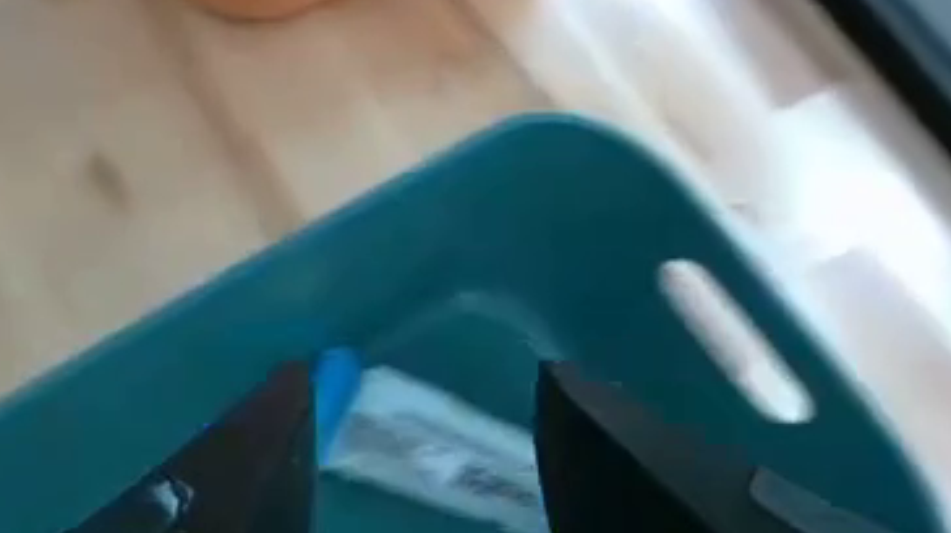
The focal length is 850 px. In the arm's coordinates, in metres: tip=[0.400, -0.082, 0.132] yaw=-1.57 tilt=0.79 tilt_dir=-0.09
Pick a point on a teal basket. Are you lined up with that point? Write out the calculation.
Teal basket: at (583, 244)
Going straight down, the gripper lands at: (359, 530)
Error right in the picture ≈ 0.055 m
Error up in the picture ≈ 0.068 m
Picture right, in the arm's axes = (cos(yaw), sin(yaw)) = (cos(-1.57), sin(-1.57)) = (0.001, -1.000)
Picture up, in the arm's axes = (-sin(yaw), cos(yaw)) = (1.000, 0.001)
Move = error right × picture right + error up × picture up = 0.055 × (0.001, -1.000) + 0.068 × (1.000, 0.001) = (0.068, -0.055) m
New position = tip + move = (0.400, -0.082) + (0.068, -0.055) = (0.468, -0.137) m
Distance to move = √(0.068² + (-0.055)²) = 0.087 m
Lined up (within 0.02 m)? 0.087 ≥ 0.02, so no
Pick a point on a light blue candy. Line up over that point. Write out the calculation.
Light blue candy: at (435, 461)
Going straight down, the gripper lands at: (359, 530)
Error right in the picture ≈ 0.019 m
Error up in the picture ≈ 0.016 m
Picture right, in the arm's axes = (cos(yaw), sin(yaw)) = (cos(-1.57), sin(-1.57)) = (0.001, -1.000)
Picture up, in the arm's axes = (-sin(yaw), cos(yaw)) = (1.000, 0.001)
Move = error right × picture right + error up × picture up = 0.019 × (0.001, -1.000) + 0.016 × (1.000, 0.001) = (0.016, -0.019) m
New position = tip + move = (0.400, -0.082) + (0.016, -0.019) = (0.416, -0.101) m
Distance to move = √(0.016² + (-0.019)²) = 0.025 m
Lined up before moving (within 0.02 m)? 0.025 ≥ 0.02, so no
